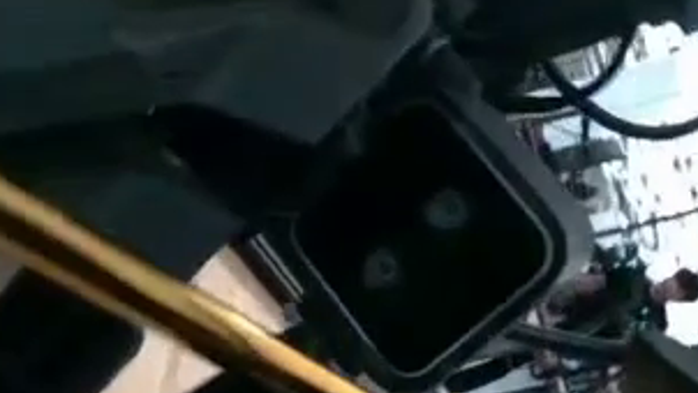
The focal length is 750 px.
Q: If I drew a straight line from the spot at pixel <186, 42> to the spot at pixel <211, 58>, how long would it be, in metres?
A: 0.005 m.
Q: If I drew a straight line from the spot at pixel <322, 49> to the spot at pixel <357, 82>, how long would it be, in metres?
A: 0.007 m.
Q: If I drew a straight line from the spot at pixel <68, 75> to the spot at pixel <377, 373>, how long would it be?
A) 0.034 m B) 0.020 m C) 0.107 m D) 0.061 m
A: C)
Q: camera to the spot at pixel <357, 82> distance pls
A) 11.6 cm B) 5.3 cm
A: A)
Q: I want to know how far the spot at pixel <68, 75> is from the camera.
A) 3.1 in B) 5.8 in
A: A)
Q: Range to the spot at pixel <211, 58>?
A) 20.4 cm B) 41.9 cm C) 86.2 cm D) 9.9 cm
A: D)
